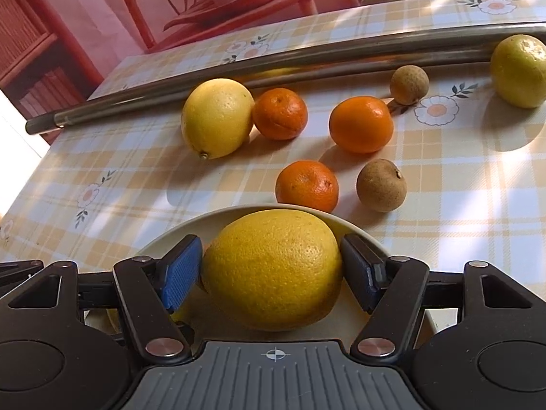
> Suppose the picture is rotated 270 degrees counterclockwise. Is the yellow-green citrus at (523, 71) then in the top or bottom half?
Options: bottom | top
bottom
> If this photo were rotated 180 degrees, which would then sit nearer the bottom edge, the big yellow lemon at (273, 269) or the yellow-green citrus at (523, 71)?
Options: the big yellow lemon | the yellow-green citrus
the yellow-green citrus
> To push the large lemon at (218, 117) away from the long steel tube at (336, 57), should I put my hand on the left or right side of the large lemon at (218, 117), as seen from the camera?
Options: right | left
right
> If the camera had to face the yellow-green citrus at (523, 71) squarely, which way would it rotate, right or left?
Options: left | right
right
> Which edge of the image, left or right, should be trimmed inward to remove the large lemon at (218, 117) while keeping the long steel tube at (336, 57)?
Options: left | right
left
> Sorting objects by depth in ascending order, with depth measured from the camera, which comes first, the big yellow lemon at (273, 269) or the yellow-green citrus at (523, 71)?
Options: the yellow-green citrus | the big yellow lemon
the big yellow lemon
